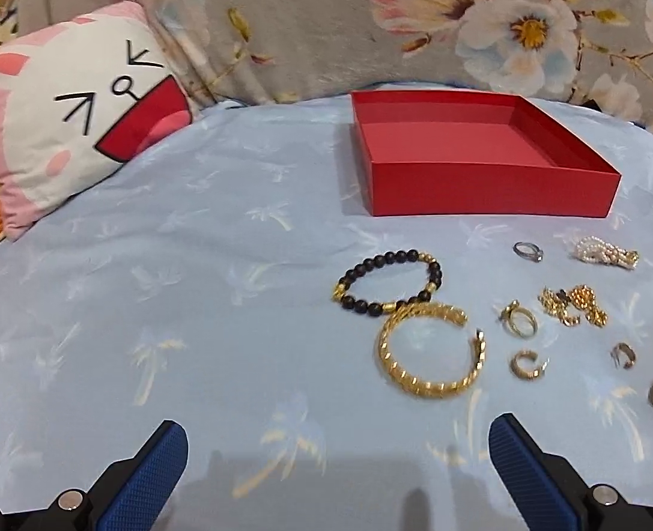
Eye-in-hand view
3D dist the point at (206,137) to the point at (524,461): 0.523 m
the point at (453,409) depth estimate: 0.157 m
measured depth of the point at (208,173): 0.406 m
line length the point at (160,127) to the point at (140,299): 0.372 m
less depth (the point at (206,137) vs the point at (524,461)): the point at (524,461)
